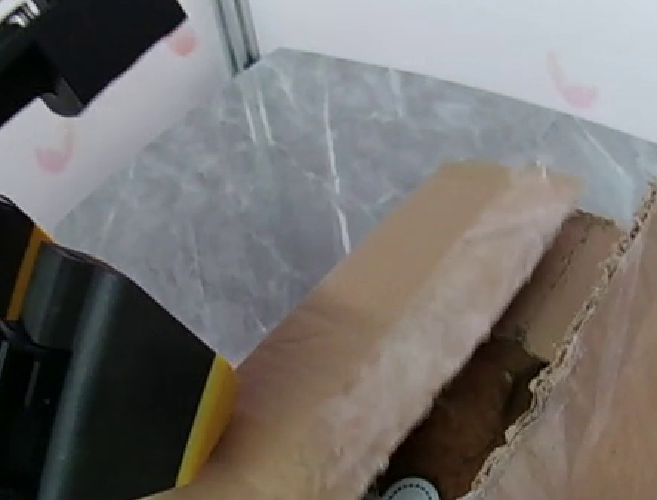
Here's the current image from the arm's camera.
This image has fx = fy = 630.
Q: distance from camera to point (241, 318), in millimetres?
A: About 428 millimetres.
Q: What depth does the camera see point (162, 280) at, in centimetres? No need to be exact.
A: About 47 centimetres.
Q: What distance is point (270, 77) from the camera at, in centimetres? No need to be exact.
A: About 68 centimetres.
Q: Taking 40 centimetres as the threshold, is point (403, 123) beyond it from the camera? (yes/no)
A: Yes.
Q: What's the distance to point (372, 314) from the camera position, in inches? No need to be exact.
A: About 8 inches.
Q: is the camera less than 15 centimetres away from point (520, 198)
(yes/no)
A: No.
